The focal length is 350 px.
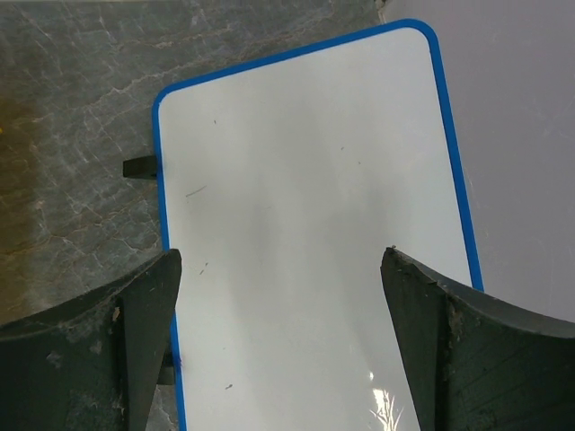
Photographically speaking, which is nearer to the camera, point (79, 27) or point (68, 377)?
point (68, 377)

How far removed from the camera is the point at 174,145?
0.878ft

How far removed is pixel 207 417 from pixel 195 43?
1.020ft

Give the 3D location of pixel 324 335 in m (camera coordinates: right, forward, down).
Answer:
(0.025, 0.228, 0.078)

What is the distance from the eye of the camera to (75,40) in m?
0.283

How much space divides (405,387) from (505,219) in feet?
0.777

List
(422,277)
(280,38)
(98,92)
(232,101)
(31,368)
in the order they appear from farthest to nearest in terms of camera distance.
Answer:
1. (280,38)
2. (98,92)
3. (232,101)
4. (422,277)
5. (31,368)

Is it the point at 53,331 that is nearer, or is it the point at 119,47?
the point at 53,331

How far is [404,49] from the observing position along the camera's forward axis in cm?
22.6

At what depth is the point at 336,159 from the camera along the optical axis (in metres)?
0.233

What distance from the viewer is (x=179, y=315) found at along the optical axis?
0.256 metres

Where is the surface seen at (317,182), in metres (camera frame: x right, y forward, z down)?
(0.021, 0.236, -0.022)

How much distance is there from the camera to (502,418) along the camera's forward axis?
0.239ft

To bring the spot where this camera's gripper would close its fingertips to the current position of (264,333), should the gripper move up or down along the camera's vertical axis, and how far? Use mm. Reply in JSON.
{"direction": "down", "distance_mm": 62}

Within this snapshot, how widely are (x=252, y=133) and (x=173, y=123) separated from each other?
0.217ft

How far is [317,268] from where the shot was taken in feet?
0.763

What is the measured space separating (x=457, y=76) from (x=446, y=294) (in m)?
0.354

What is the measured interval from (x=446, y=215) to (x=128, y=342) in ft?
0.609

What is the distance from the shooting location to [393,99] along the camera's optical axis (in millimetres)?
226

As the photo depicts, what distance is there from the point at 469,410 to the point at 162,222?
23.3 cm

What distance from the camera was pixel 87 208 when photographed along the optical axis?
27.0 centimetres

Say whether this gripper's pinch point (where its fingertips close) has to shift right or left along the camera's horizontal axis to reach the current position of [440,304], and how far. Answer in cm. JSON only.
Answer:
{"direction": "right", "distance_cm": 4.4}

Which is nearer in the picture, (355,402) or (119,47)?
(355,402)

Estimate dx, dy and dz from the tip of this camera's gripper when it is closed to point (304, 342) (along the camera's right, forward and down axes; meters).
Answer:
(0.014, 0.082, 0.065)

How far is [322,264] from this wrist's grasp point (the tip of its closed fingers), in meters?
0.088

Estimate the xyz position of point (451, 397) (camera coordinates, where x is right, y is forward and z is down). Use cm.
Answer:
(4.3, 8.9, 4.7)

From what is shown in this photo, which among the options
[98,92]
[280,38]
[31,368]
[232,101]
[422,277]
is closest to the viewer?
[31,368]
